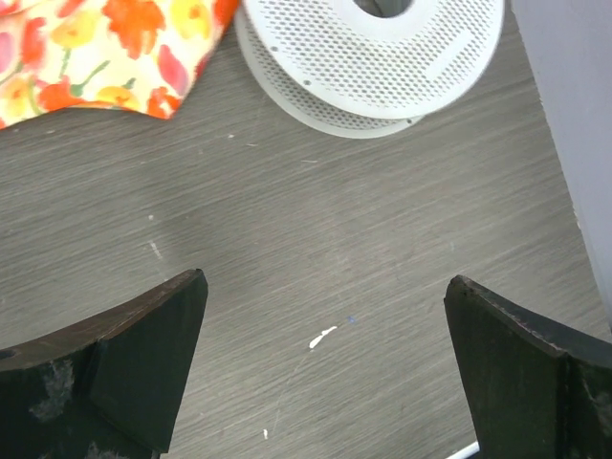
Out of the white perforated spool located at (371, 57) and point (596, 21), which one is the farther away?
point (596, 21)
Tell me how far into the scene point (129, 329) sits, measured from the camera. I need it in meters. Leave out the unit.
0.099
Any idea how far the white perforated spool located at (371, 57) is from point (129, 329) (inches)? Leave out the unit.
9.9
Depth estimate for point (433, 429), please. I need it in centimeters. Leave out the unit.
36.5
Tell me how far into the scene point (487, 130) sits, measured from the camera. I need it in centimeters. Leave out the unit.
38.0
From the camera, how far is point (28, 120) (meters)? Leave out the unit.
0.307
